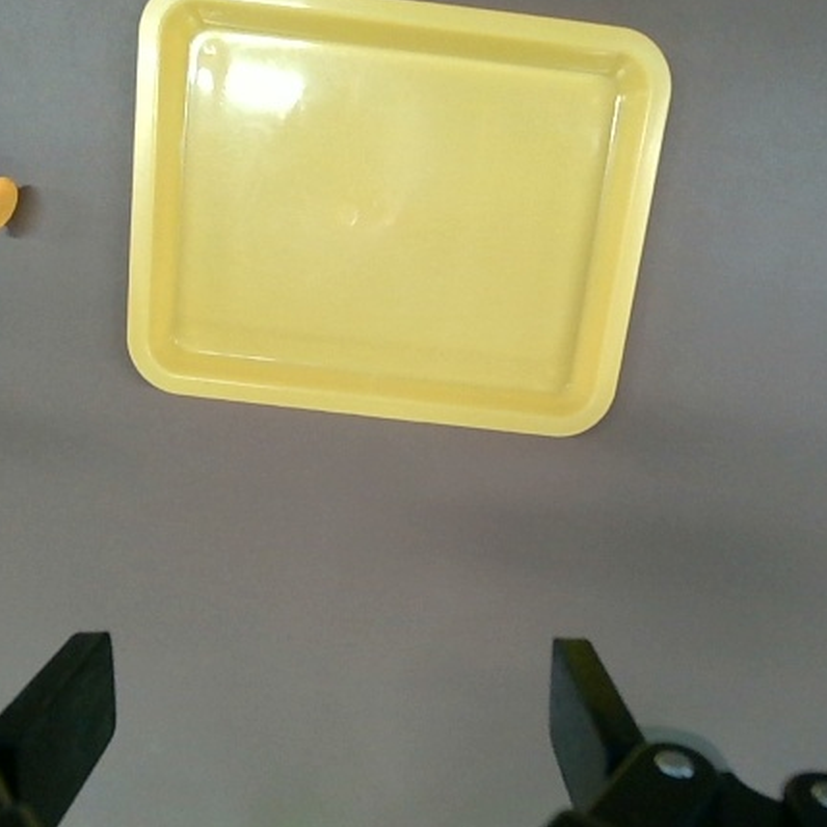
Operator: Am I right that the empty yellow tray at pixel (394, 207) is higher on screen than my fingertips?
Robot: yes
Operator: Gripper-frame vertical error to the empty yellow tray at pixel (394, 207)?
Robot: up: 13.8 cm
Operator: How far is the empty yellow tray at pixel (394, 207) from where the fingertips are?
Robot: 38.8 cm
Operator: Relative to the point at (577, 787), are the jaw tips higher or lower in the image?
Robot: higher
